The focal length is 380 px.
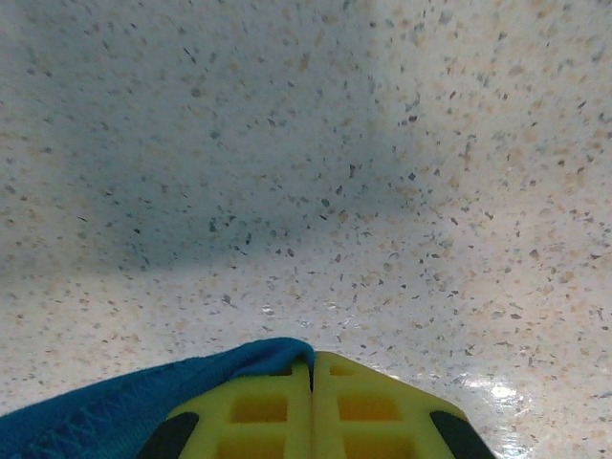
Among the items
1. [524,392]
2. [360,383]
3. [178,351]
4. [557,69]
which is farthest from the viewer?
[178,351]

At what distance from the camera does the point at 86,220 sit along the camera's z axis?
0.535 ft

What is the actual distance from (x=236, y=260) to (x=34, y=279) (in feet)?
0.33

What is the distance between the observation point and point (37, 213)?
0.17 metres

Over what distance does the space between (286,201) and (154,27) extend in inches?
3.29

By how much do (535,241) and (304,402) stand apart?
0.11 m

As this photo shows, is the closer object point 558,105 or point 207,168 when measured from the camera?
point 558,105

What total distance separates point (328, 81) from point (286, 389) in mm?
106

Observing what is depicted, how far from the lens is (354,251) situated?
14.5 cm

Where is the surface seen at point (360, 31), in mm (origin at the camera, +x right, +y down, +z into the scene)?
(18, -71, 130)

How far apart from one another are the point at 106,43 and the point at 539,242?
181 millimetres

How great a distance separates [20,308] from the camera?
0.585ft

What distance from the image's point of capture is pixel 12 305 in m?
0.18

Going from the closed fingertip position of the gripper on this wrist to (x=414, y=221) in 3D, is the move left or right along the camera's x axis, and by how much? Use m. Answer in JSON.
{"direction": "right", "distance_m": 0.038}

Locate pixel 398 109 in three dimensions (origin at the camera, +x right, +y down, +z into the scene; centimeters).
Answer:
(3.2, -4.4, 13.2)

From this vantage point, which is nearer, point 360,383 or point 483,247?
point 360,383

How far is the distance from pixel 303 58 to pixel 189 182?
65mm

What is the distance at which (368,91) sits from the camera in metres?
0.13

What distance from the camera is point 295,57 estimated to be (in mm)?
135

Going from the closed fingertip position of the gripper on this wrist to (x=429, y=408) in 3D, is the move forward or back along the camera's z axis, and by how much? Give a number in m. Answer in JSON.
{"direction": "back", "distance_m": 0.029}

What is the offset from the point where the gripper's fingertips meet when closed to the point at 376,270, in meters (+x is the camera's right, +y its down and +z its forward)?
(0.025, -0.020, 0.052)

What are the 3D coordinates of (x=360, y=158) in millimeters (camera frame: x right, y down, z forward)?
(19, -28, 138)

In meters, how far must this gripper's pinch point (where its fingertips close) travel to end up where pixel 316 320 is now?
0.06

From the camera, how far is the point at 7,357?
18.5 centimetres

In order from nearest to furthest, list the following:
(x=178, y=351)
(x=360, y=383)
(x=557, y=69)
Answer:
(x=360, y=383) < (x=557, y=69) < (x=178, y=351)

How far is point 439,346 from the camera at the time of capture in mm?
146
